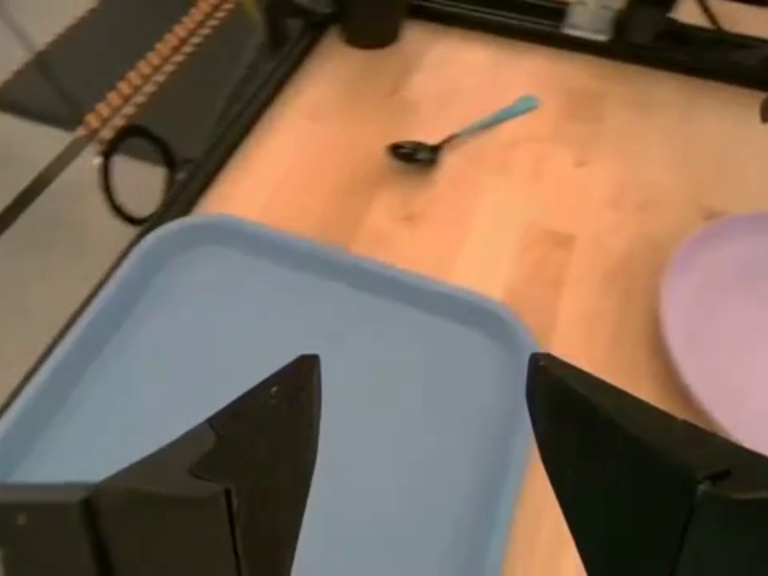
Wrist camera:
Is the spoon positioned less than 24 centimetres from the arm's fingertips?
No.

